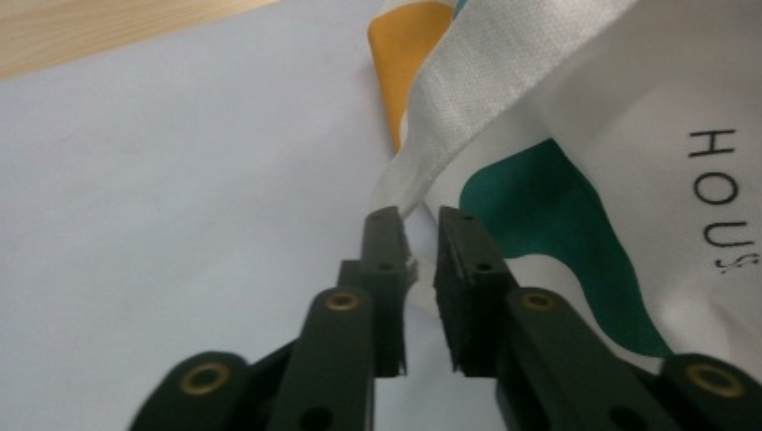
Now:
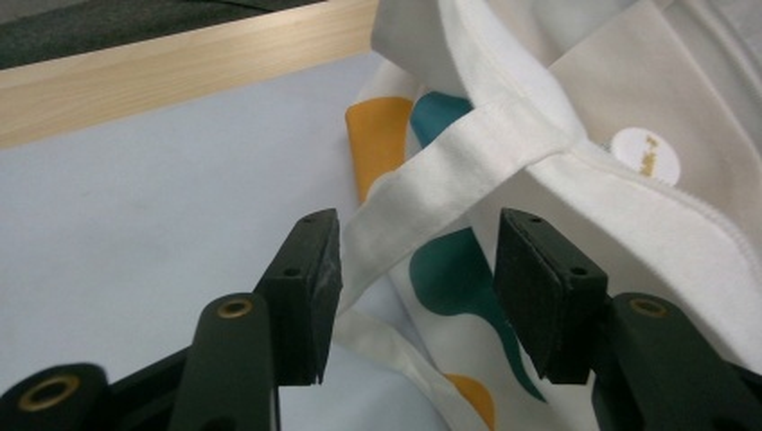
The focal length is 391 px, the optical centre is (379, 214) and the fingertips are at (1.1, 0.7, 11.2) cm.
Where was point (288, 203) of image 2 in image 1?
[305, 142]
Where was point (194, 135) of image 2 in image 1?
[189, 68]
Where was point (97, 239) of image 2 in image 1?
[83, 191]
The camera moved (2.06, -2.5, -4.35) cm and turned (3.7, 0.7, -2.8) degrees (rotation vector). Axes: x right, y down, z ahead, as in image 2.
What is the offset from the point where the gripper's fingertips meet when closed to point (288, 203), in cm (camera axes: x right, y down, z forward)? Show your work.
In image 1: (305, 142)
Lens distortion: small
With the camera's turn undone = (305, 142) rotated by (-3.7, -0.7, 2.8) degrees = (304, 164)
Parallax in y = 164 - 203 = -39 px
Pixels from centre = 164 - 214 = -50 px
Depth = (focal length × move down - pixels from centre × move ahead) / parallax = (391 × (-2.5) - (-50) × (-4.35)) / (-39) = (-977.5 - 217.5) / (-39) = -1195 / (-39) = 30.6 cm
Right of the camera = (x - centre x) × depth / focal length = (288 - 379) × 30.6 / 391 = -7.1 cm
Down from the camera = (y - centre y) × depth / focal length = (203 - 214) × 30.6 / 391 = -0.9 cm
Offset = (right, down, depth) - fingertips = (-7.1, -0.9, 30.6) - (1.1, 0.7, 11.2) = (-8.2, -1.6, 19.4) cm
Between the fingers? no
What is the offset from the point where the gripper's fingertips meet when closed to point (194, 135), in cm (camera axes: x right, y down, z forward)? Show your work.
In image 1: (189, 68)
Lens distortion: small
With the camera's turn undone = (189, 68) rotated by (-3.7, -0.7, 2.8) degrees = (194, 86)
Parallax in y = 86 - 135 = -49 px
Pixels from centre = 86 - 214 = -128 px
Depth = (focal length × move down - pixels from centre × move ahead) / parallax = (391 × (-2.5) - (-128) × (-4.35)) / (-49) = (-977.5 - 556.8) / (-49) = -1534.3 / (-49) = 31.3 cm
Right of the camera = (x - centre x) × depth / focal length = (194 - 379) × 31.3 / 391 = -14.8 cm
Down from the camera = (y - centre y) × depth / focal length = (135 - 214) × 31.3 / 391 = -6.3 cm
Offset = (right, down, depth) - fingertips = (-14.8, -6.3, 31.3) - (1.1, 0.7, 11.2) = (-15.9, -7.0, 20.1) cm
Between the fingers? no
